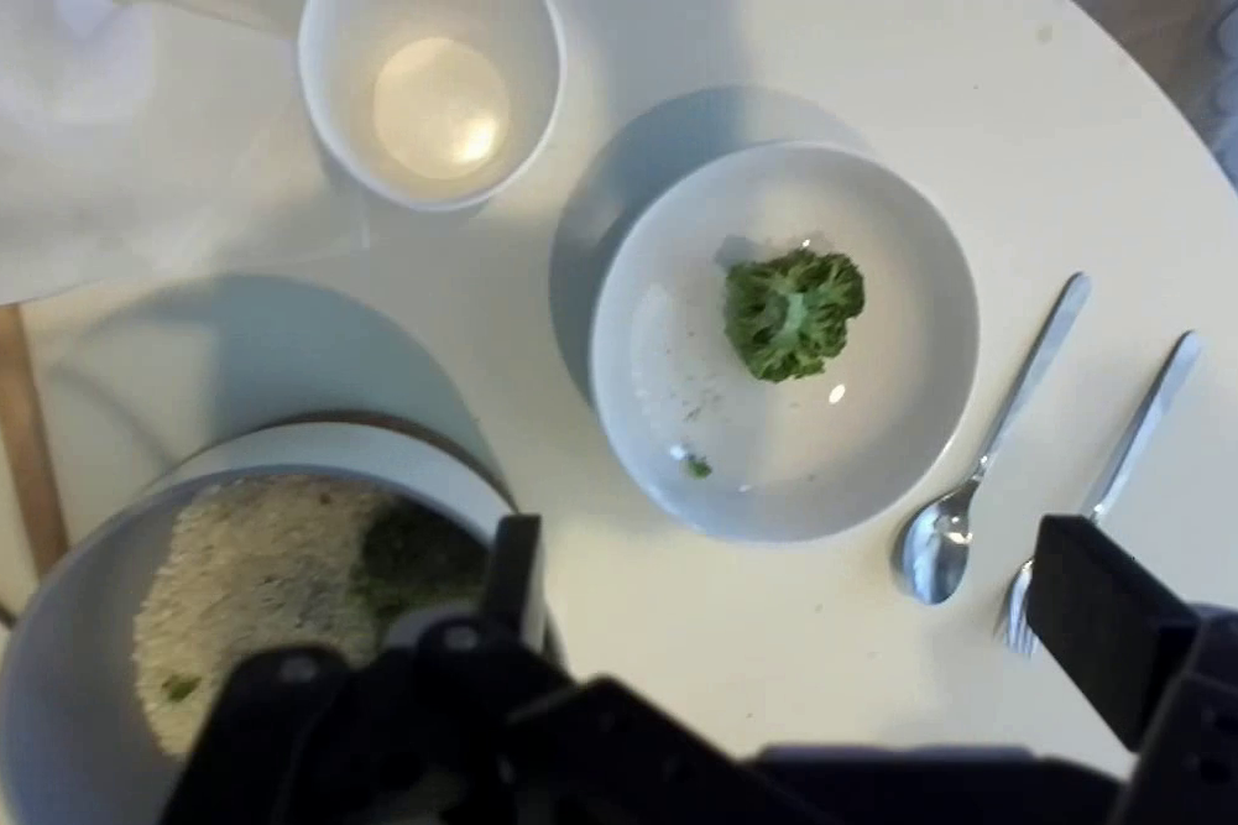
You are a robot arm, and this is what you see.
Where along the depth axis is the shiny metal handle at (1181,360), counting from the camera? Roughly is fine. Around 48 cm.
Could a parallel gripper set to 8 cm close around the white bowl at (819,447)? No.
How broad is the green broccoli floret at (797,294)? Roughly is fine. Around 6 cm.
